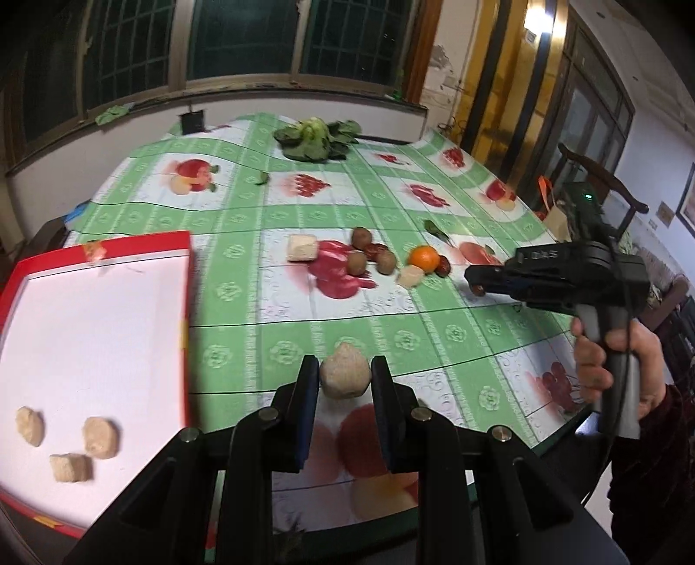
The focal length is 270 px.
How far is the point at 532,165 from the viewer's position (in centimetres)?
135.1

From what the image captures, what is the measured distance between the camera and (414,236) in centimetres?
32.9

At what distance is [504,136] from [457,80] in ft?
1.464

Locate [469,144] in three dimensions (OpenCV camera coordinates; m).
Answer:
(0.751, -0.900, 1.307)

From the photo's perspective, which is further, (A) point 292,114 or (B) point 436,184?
(A) point 292,114

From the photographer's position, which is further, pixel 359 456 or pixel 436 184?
pixel 436 184

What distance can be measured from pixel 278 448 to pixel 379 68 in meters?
1.793

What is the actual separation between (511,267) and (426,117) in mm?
1535

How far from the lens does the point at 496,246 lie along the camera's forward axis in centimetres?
35.8

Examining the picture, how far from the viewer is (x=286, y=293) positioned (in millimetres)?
229

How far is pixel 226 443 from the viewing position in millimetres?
68

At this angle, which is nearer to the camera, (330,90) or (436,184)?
(436,184)

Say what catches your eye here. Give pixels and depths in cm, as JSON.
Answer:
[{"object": "beige chunk", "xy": [345, 376], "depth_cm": 11.8}, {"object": "fruit-print tablecloth", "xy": [243, 304], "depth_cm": 21.3}, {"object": "bench", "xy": [456, 304], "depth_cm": 25.3}]

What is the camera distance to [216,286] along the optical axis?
0.222 metres

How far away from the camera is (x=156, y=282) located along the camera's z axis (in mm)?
204

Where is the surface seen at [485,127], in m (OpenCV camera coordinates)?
(0.828, -0.978, 1.188)

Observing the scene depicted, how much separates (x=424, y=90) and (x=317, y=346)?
5.262ft

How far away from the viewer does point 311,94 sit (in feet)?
3.472
